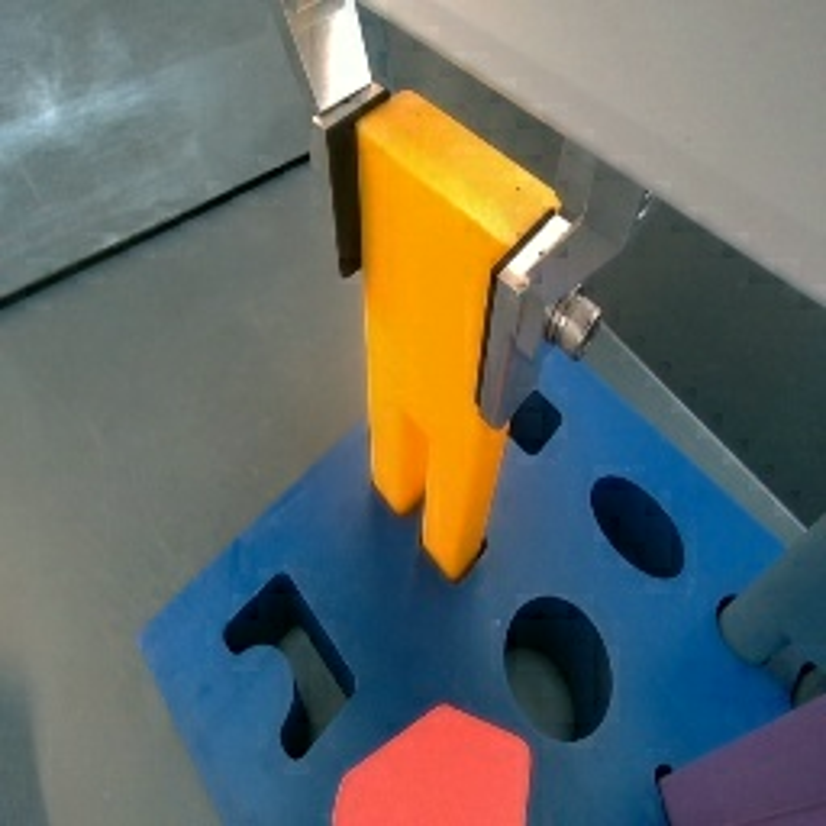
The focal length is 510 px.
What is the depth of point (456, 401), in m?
0.150
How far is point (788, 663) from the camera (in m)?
0.197
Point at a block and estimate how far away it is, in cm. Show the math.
Pixel: (453, 766)
Edge pixels: (359, 766), (530, 766)
Span in the image = 530 − 359 = 171 px
True span ≈ 4.8 cm
Depth = focal length × true span ÷ span in the image = 510 × 4.8 ÷ 171 = 14.3 cm
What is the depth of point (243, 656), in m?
0.200
